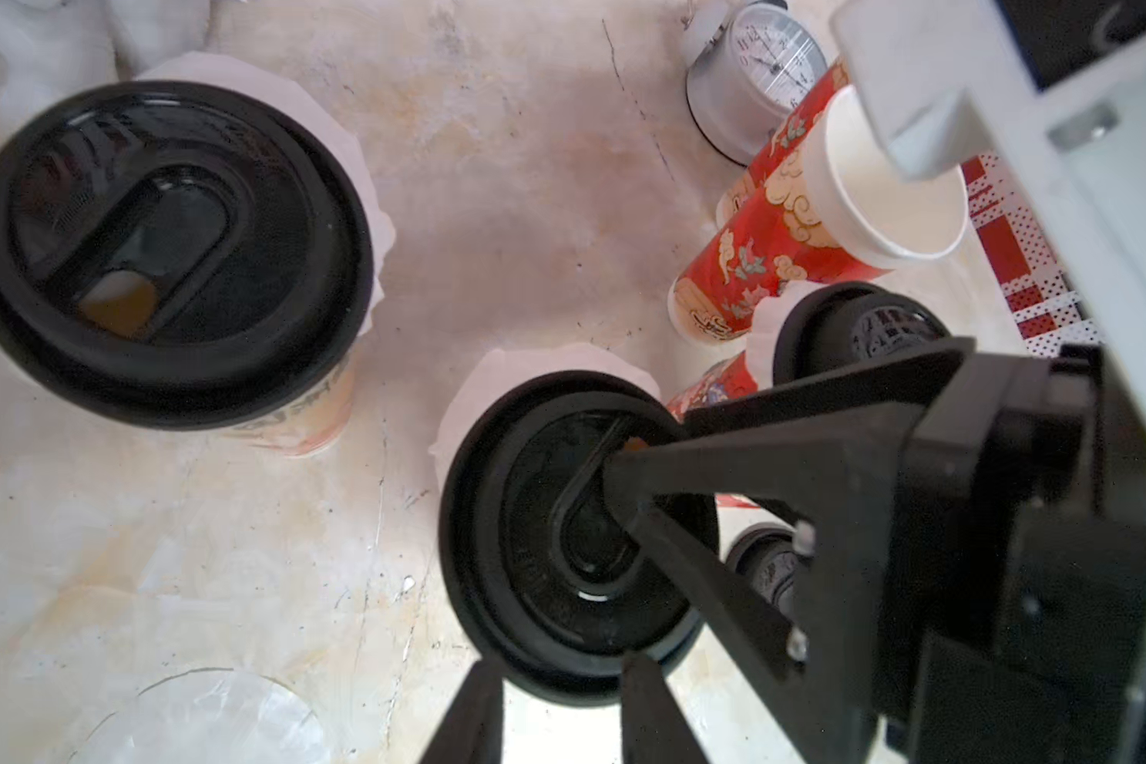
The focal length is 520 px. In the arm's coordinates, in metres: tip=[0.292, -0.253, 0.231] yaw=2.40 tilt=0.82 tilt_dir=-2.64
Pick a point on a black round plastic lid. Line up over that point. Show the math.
Black round plastic lid: at (516, 543)
Where the gripper would land: (508, 649)
Error right in the picture ≈ 0.002 m
Error up in the picture ≈ 0.025 m
Picture right, in the arm's axes = (cos(yaw), sin(yaw)) = (cos(2.40), sin(2.40)) = (-0.737, 0.675)
Picture up, in the arm's axes = (-sin(yaw), cos(yaw)) = (-0.675, -0.737)
Move = error right * picture right + error up * picture up = 0.002 * (-0.737, 0.675) + 0.025 * (-0.675, -0.737) = (-0.018, -0.017) m
Target = tip + move = (0.292, -0.253) + (-0.018, -0.017) = (0.274, -0.270) m
Distance to move = sqrt((-0.018)^2 + (-0.017)^2) = 0.025 m
Lined up already (within 0.02 m)? 0.025 >= 0.02, so no
